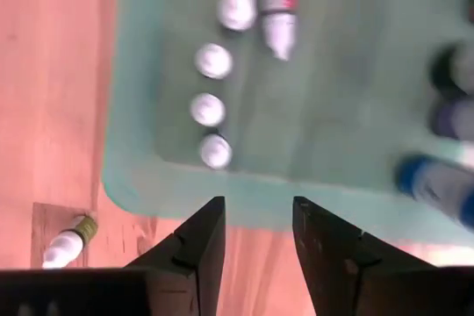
(1) Work out how far the white cap at pixel (213, 58) is from the camera's viewpoint. (Unit: metres)
Solution: 0.149
(2) From the wrist camera view, how far is the small bottle at pixel (470, 119) from the fingertips? (Unit: metres)
Solution: 0.158
(3) The white cap at pixel (213, 58) left of the gripper?
Solution: yes
